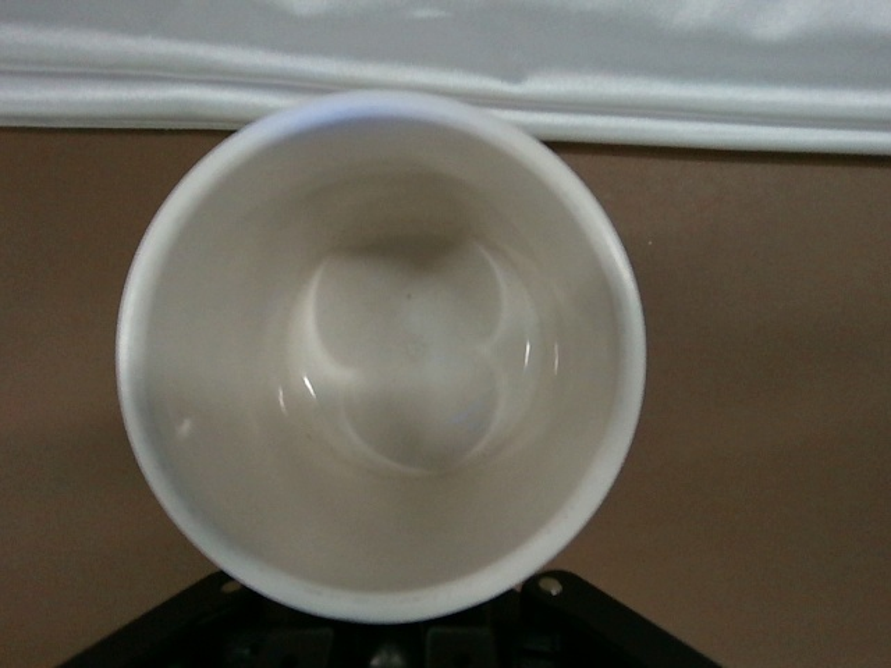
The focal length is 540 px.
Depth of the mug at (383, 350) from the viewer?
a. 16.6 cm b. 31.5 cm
a.
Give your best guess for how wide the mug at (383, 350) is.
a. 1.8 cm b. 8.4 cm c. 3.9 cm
b.
